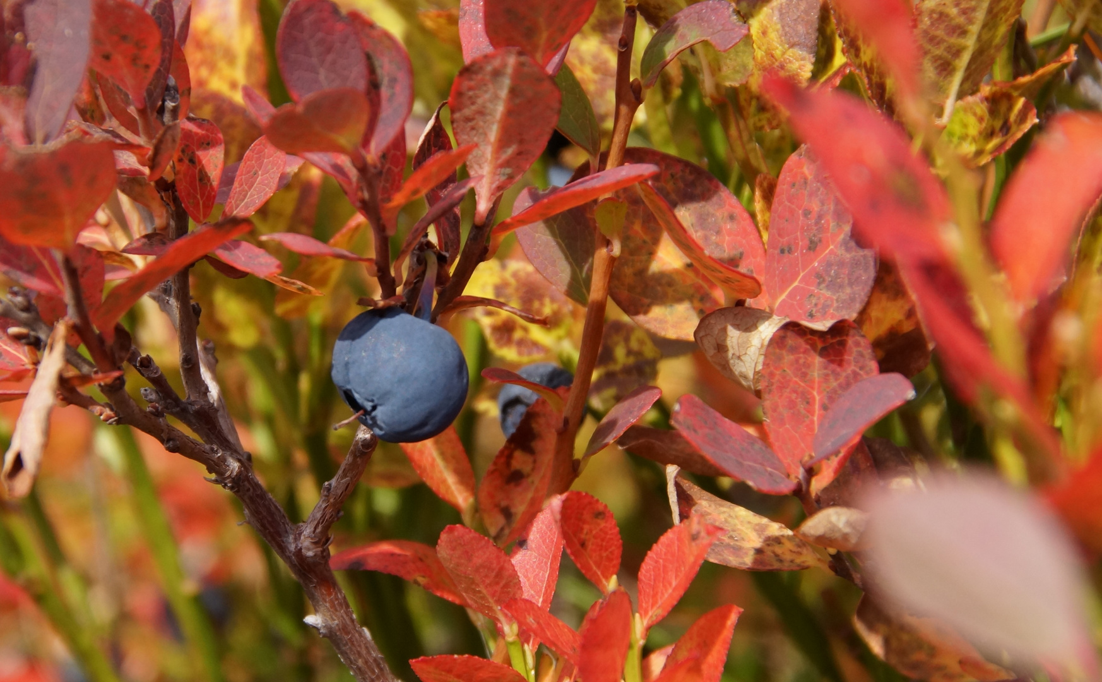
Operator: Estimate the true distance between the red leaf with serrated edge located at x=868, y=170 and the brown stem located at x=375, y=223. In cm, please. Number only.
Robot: 3.0
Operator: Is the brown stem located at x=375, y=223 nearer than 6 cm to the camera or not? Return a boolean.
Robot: False
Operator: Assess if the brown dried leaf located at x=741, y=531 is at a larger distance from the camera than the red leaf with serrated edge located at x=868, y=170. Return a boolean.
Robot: True
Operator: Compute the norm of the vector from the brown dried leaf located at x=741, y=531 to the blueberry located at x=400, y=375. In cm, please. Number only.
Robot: 2.6
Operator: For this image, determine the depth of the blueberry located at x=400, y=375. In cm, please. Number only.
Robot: 8.5
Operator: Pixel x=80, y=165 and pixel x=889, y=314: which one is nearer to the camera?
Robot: pixel x=80, y=165
